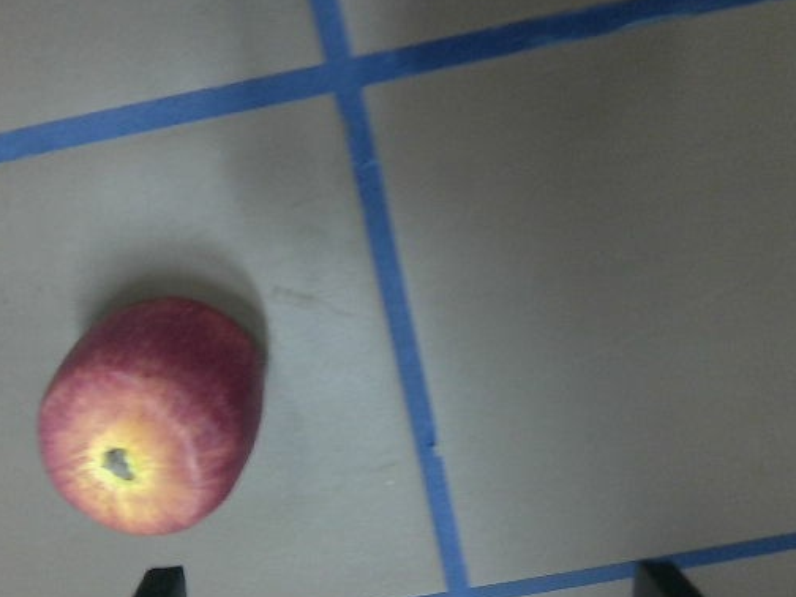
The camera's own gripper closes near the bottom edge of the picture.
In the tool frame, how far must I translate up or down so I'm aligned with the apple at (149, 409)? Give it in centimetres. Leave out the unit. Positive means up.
2.0
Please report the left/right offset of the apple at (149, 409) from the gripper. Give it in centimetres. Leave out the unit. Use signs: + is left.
7.6
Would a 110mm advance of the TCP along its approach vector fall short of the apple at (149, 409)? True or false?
false
